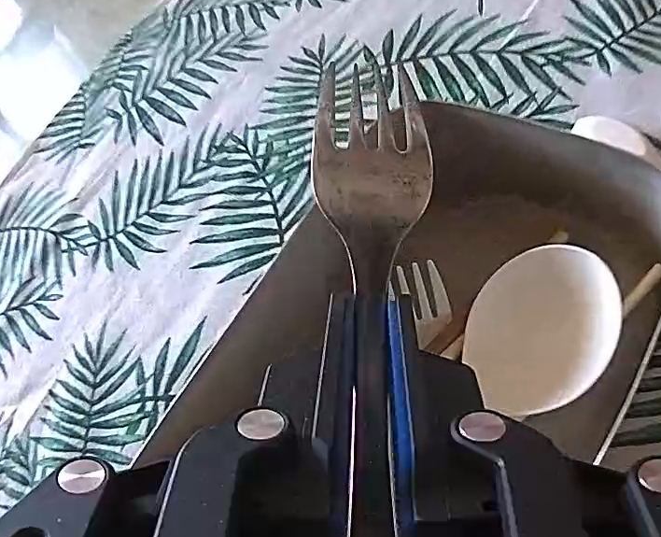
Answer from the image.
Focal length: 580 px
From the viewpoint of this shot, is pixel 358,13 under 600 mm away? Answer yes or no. yes
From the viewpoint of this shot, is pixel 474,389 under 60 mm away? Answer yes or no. no
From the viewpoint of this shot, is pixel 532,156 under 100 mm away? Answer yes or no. no
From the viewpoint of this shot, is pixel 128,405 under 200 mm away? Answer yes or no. no
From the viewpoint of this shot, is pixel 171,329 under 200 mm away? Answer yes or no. no
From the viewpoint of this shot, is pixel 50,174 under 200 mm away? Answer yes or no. no
